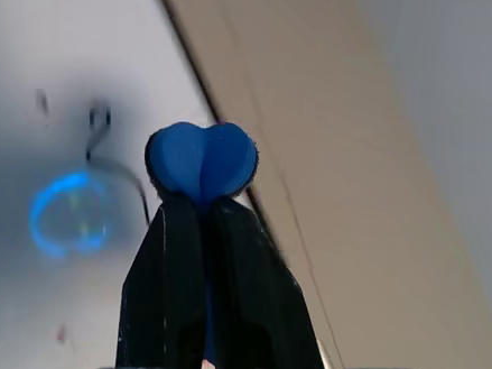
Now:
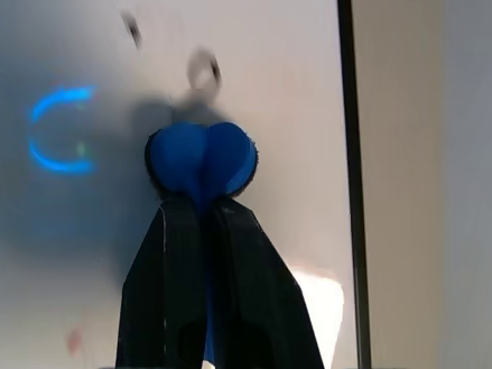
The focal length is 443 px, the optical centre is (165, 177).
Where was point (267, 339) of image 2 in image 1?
on the gripper
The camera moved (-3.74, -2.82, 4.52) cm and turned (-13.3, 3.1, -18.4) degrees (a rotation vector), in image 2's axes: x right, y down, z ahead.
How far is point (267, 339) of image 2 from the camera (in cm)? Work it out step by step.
Match in image 1: it moves with the camera, so can't triangulate
Depth ~ 7.7 cm
